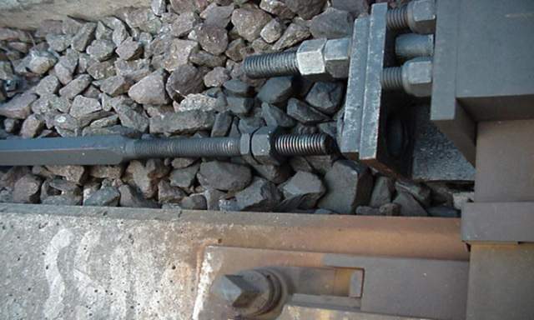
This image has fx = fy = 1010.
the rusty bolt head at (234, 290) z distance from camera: 74.3 centimeters.
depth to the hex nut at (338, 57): 81.4 centimeters.
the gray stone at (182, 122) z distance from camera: 95.1 centimeters.
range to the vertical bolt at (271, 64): 87.6 centimeters.
